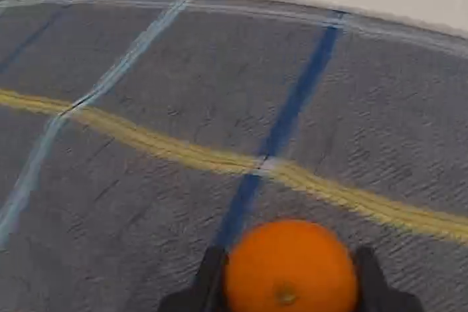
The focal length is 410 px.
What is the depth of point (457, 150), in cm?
15.8
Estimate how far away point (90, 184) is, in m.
0.160
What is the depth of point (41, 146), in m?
0.178
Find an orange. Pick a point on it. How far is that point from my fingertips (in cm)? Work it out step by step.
Where the fingertips would meet: pixel (289, 264), depth ~ 12.9 cm
Orange: pixel (290, 272), depth ~ 9.2 cm
Forward = object depth - fingertip depth = 9.2 - 12.9 = -3.7 cm
Right of the fingertips ~ 0.0 cm
Down from the fingertips ~ -0.9 cm
Straight-line distance = sqrt(forward**2 + right**2 + down**2) = sqrt((-3.7)**2 + 0.0**2 + (-0.9)**2) = 3.8 cm
